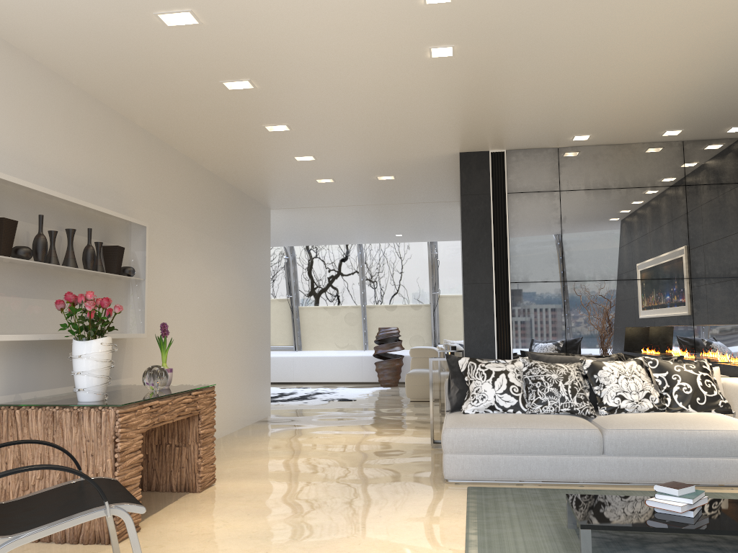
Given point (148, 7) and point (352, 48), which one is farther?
point (352, 48)

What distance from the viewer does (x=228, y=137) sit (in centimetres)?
577

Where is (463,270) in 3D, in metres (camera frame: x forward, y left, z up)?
(6.24, -0.92, 0.06)

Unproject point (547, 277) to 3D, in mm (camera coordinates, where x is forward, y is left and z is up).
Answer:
(6114, -1706, -10)

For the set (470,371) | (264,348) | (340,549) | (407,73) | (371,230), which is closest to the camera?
(340,549)

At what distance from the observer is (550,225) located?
615cm

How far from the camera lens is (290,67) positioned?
14.0 feet

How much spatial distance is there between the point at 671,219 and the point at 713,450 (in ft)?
7.70

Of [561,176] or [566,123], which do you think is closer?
[566,123]

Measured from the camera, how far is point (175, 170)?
607cm

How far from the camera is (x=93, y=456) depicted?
3.53 metres

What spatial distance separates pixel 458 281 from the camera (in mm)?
13912

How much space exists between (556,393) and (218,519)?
9.16 ft

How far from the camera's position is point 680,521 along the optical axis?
3.12 meters

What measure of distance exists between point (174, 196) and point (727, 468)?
5.07m

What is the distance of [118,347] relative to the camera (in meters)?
4.99

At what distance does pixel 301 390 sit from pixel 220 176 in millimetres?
6328

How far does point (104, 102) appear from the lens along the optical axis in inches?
191

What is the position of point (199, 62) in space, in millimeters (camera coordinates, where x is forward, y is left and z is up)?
(4158, 1104, 1395)

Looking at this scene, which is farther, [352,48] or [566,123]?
[566,123]

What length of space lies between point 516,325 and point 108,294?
3.64 m

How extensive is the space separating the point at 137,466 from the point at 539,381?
3164 millimetres

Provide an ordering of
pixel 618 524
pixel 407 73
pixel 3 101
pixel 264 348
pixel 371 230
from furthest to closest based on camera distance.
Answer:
pixel 371 230 → pixel 264 348 → pixel 407 73 → pixel 3 101 → pixel 618 524
